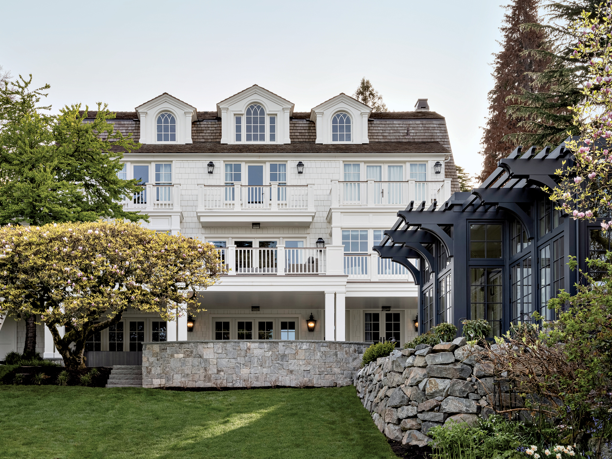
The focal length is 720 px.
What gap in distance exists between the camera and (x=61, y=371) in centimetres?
1568

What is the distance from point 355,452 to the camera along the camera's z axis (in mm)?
10294

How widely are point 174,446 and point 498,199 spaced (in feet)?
20.2

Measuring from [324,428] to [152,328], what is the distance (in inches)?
490

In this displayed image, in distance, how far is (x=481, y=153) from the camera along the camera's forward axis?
1260 inches

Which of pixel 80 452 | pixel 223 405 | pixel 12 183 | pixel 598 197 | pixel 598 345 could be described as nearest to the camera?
pixel 598 345

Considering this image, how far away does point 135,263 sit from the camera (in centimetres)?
1463

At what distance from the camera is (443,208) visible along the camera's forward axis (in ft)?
41.4

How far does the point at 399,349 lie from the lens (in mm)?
12110

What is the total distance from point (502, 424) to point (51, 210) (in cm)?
1181

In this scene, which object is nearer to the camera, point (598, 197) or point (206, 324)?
point (598, 197)

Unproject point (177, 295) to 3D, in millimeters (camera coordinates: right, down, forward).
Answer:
(-2753, 1425, 15443)

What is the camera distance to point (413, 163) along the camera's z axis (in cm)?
2339

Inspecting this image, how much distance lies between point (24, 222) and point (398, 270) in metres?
10.6

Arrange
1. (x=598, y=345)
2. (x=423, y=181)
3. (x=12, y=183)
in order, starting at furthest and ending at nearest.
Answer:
(x=423, y=181), (x=12, y=183), (x=598, y=345)

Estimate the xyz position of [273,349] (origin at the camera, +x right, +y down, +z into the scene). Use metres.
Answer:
(-0.75, 2.75, 16.54)

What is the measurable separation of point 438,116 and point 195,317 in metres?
10.6

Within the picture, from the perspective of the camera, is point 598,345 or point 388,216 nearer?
point 598,345

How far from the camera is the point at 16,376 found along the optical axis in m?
15.3

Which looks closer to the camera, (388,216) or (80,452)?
(80,452)

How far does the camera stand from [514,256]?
38.9ft

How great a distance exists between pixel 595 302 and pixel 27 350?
576 inches

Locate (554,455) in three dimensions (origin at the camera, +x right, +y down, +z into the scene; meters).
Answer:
(2.66, 2.43, 7.70)
